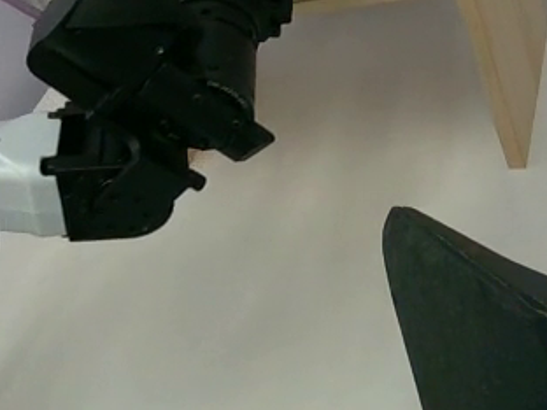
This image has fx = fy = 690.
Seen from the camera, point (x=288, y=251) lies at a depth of 69.0 centimeters.
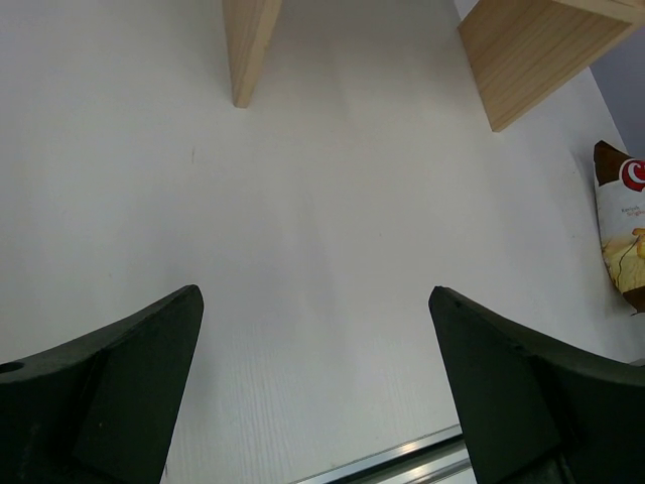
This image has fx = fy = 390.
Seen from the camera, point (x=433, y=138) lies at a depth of 53.3 centimeters.
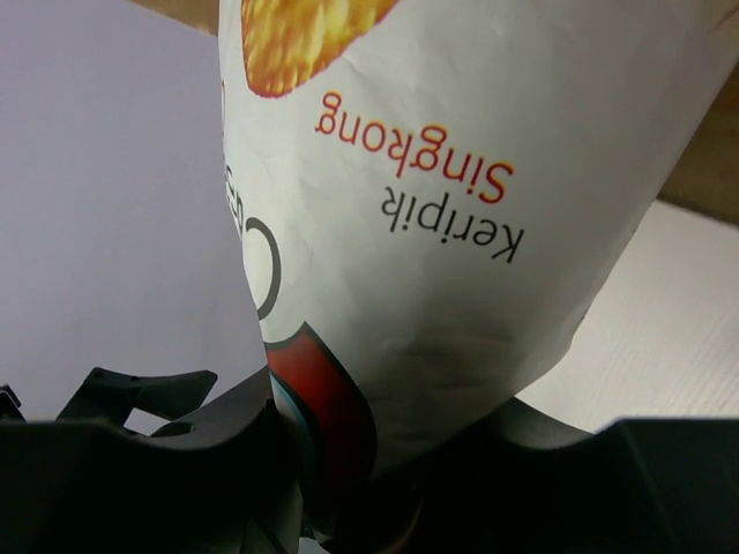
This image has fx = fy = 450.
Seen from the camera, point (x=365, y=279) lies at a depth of 7.2 centimeters.
